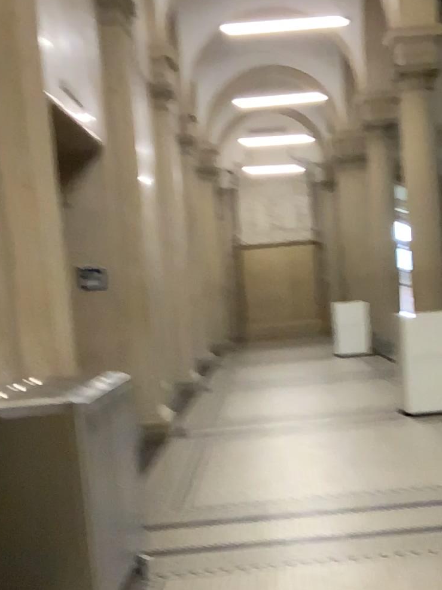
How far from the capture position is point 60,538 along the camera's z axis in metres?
3.62

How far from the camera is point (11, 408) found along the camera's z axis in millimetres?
3649

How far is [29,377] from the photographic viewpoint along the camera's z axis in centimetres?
504

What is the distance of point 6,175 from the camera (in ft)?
16.7
